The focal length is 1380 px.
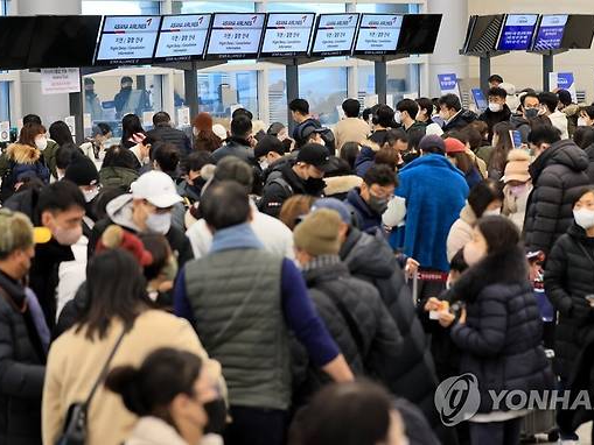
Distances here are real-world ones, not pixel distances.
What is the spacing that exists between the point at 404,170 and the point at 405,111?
4.08m

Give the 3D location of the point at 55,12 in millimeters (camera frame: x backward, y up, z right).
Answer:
(-17390, 2636, -3022)

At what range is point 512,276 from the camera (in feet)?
19.4

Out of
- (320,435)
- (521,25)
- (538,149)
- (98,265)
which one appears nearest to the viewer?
(320,435)

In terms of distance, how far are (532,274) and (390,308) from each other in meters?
1.76

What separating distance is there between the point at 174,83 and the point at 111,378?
1620cm

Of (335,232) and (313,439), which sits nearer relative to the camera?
(313,439)

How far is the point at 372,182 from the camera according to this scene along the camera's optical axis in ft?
24.0

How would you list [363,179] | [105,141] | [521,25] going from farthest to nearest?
1. [521,25]
2. [105,141]
3. [363,179]

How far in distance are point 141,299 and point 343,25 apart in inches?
477

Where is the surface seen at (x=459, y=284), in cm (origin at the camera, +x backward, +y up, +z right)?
(-595, -27, 70)

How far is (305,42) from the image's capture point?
622 inches

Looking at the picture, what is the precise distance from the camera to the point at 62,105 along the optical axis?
17404mm

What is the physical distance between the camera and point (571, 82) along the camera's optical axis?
70.7 ft

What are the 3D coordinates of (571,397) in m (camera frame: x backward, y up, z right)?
(-5.77, -0.74, 1.15)

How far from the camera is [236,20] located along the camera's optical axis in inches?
583

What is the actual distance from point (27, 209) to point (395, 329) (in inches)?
80.3

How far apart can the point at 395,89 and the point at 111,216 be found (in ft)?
60.6

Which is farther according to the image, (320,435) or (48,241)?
(48,241)

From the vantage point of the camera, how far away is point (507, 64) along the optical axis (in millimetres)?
26629

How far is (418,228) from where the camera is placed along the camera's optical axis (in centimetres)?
868

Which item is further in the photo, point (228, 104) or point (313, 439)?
point (228, 104)

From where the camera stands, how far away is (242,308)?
4877 mm
